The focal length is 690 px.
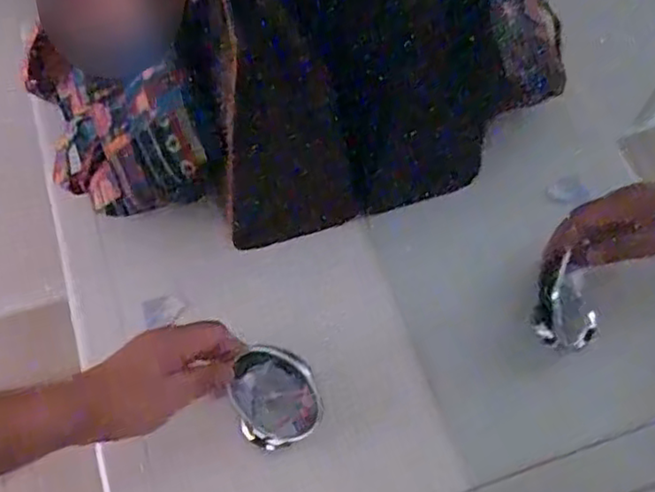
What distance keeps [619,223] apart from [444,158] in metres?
0.195

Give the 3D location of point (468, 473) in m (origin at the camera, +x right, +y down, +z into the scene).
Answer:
(0.124, 0.199, 0.600)

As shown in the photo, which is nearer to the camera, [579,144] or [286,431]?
[286,431]

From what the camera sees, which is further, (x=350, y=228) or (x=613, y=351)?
(x=350, y=228)

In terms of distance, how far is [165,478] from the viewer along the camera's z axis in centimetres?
58.7

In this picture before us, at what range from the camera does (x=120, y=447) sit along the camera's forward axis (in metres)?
0.594

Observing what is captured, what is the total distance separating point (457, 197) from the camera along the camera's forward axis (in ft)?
2.406

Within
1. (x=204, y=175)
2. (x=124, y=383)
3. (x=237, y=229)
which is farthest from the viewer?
(x=237, y=229)

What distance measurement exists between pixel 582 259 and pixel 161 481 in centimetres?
41.3

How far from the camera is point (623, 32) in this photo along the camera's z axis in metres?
0.668

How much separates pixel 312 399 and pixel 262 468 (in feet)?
0.283

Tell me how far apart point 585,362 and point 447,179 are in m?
0.230

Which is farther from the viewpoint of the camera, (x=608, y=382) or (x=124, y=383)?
(x=608, y=382)

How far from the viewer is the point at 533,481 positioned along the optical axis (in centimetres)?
58.7

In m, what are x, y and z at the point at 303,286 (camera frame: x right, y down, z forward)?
(-0.026, 0.043, 0.740)

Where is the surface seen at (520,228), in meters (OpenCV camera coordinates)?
(0.211, -0.019, 0.749)

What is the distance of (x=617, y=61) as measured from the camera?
2.236 ft

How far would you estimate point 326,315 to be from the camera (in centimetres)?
75.8

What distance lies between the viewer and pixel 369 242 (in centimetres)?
73.5

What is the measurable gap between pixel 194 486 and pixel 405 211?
13.51 inches

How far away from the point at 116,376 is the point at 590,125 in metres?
0.525

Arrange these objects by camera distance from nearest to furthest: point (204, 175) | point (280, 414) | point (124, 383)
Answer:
point (124, 383) < point (280, 414) < point (204, 175)

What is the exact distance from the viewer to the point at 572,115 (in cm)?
70.9
